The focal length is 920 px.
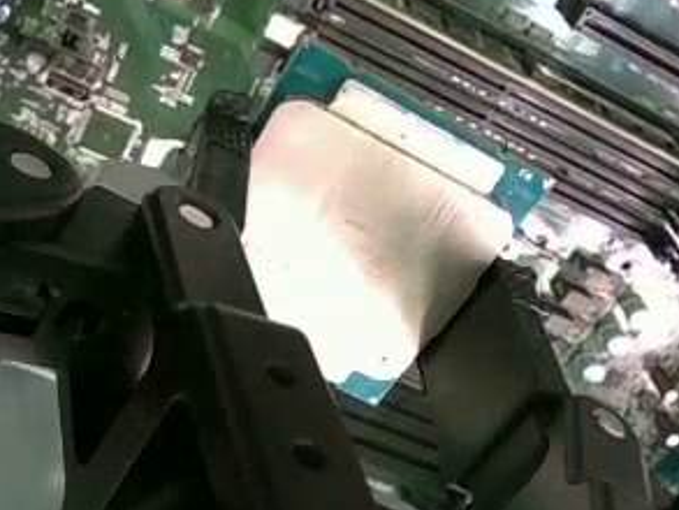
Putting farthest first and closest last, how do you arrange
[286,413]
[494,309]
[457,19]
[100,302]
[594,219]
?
[594,219]
[457,19]
[494,309]
[100,302]
[286,413]

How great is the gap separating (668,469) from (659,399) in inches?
1.39

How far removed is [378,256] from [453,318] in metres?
0.017

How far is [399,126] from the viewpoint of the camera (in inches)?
5.49

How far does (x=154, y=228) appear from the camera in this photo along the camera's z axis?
0.104 m

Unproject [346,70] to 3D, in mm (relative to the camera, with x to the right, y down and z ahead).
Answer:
(1, -27, 137)

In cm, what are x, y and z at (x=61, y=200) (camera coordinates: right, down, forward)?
(-3.1, -0.6, 10.1)

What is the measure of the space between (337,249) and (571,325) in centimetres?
19.2

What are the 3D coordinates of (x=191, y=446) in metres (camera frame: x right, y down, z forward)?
(-0.014, 0.018, 0.085)

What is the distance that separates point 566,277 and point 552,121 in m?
0.059

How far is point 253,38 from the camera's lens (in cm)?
26.7

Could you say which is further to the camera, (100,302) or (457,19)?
(457,19)

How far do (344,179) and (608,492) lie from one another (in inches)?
2.55

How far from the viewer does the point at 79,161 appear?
0.932 ft

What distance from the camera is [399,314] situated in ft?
0.508

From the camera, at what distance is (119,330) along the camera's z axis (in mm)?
105

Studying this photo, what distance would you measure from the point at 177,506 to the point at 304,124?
76mm

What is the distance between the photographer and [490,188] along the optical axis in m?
0.147

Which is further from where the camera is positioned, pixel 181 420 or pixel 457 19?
pixel 457 19

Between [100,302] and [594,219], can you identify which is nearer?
[100,302]

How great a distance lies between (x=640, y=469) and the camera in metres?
0.114

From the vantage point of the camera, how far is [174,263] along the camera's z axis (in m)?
0.097

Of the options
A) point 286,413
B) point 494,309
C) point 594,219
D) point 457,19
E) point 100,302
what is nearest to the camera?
point 286,413
